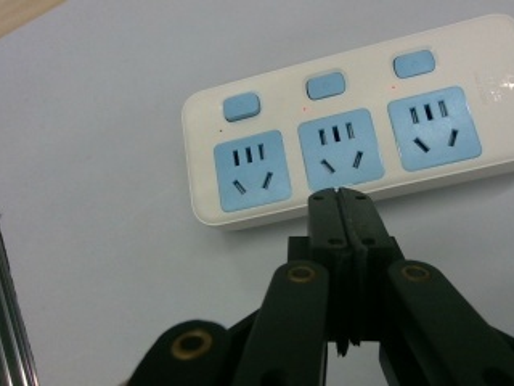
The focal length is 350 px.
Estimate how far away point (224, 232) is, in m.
0.191
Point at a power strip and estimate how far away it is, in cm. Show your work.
Location: (415, 113)
Opposite edges: (346, 52), (382, 196)
Size in the image = √((382 − 346)² + (196 − 52)²) = 148 px
Physical size ≈ 7.1 cm
Distance = focal length × physical size ÷ size in the image = 350 × 7.1 ÷ 148 = 16.8 cm
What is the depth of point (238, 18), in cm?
21.7
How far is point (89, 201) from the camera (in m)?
0.208
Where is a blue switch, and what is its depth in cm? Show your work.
Location: (415, 63)
Opposite edges: (394, 69), (433, 59)
Size in the image = √((433 − 394)² + (69 − 59)²) = 40 px
Physical size ≈ 1.8 cm
Distance = focal length × physical size ÷ size in the image = 350 × 1.8 ÷ 40 = 15.8 cm
